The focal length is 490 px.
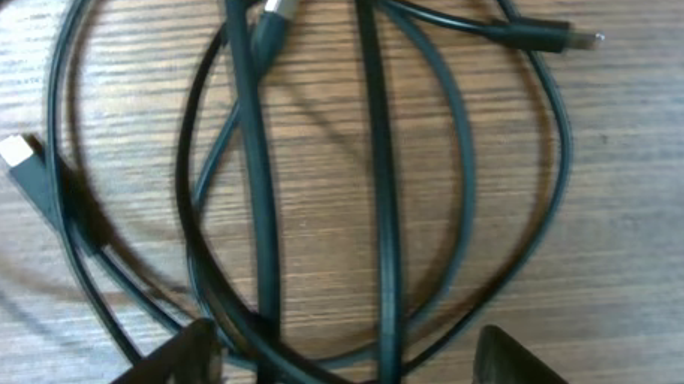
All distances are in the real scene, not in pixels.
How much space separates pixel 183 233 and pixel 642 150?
15.0cm

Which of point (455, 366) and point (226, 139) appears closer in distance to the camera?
point (226, 139)

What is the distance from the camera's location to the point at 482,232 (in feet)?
0.523

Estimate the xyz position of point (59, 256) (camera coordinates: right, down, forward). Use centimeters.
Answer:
(-8.9, 2.0, 15.5)

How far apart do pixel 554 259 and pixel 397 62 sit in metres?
0.085

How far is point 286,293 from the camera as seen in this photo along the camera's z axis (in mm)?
162

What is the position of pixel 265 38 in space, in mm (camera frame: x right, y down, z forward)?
(-22, -44, 139)

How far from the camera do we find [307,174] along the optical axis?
0.152 metres

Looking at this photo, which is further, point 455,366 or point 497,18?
point 455,366

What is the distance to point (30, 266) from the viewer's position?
0.156 meters

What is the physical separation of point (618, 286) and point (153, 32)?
0.172 metres

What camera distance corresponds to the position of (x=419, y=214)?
0.157 m

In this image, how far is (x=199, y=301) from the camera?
6.35 inches

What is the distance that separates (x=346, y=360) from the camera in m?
0.168

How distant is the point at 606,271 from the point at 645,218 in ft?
0.072

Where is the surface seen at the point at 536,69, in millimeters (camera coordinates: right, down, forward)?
(59, -37, 144)

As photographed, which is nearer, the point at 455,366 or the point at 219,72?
the point at 219,72

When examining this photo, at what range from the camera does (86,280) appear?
0.156 m

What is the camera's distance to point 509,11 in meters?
0.138

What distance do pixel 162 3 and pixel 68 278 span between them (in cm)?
9.2

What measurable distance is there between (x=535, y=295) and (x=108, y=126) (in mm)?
148
